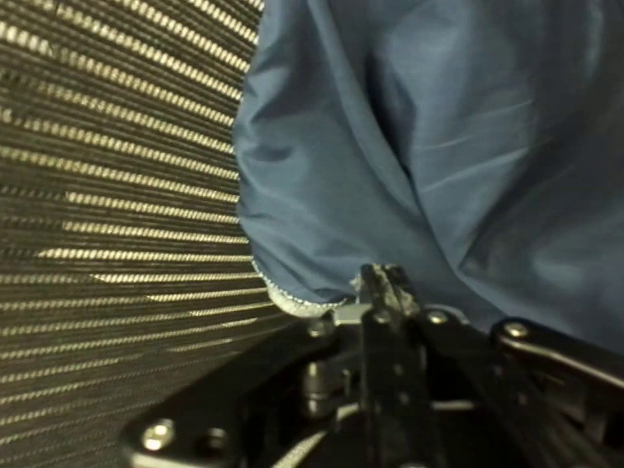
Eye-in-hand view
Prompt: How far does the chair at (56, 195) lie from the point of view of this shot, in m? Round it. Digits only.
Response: 0.15

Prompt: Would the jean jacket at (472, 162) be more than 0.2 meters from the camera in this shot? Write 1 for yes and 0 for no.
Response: 0

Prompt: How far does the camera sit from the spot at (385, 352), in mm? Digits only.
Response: 105

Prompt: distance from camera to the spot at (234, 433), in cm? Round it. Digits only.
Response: 9

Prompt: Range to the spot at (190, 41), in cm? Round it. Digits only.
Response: 16

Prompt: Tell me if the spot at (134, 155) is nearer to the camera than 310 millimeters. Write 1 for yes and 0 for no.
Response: 1

